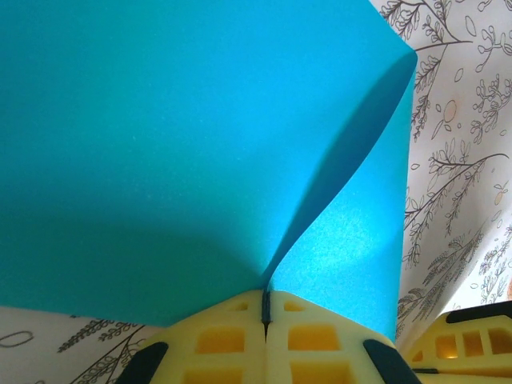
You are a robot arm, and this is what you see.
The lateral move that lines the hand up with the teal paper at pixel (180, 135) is 1.9 centimeters to the left.
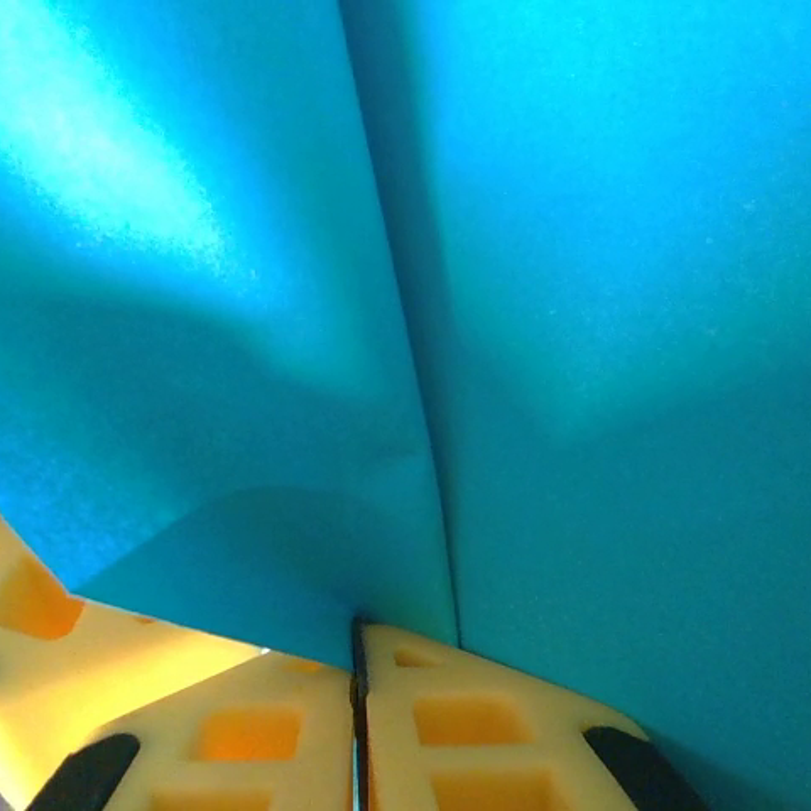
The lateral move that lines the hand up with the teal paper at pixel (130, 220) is 2.1 centimeters to the left.
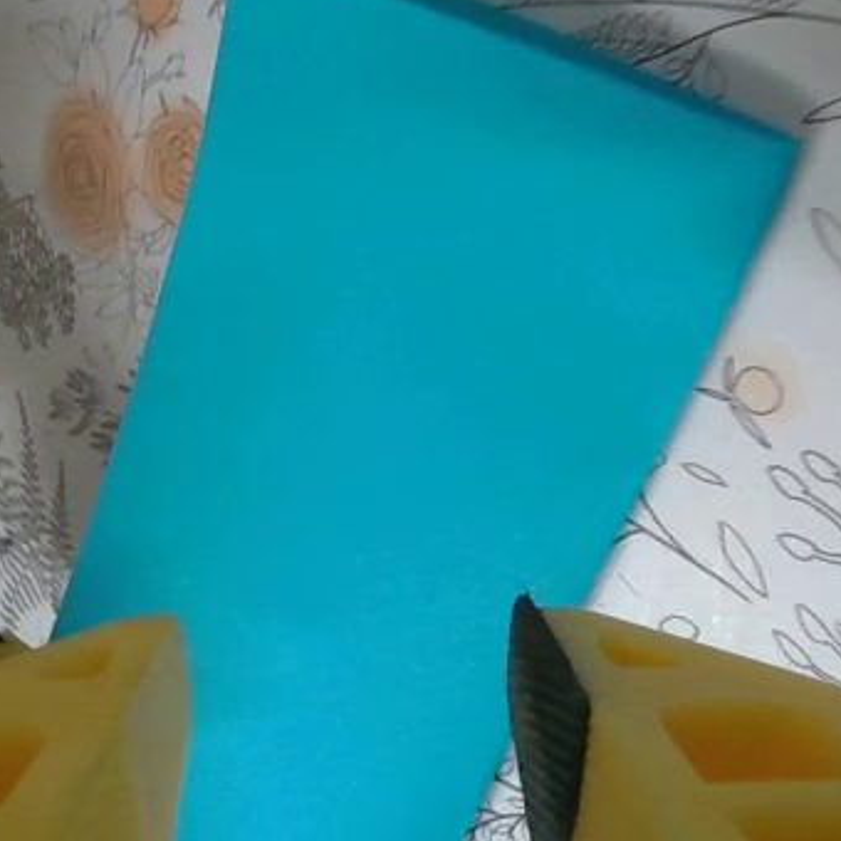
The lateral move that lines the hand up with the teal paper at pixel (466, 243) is 1.9 centimeters to the right.
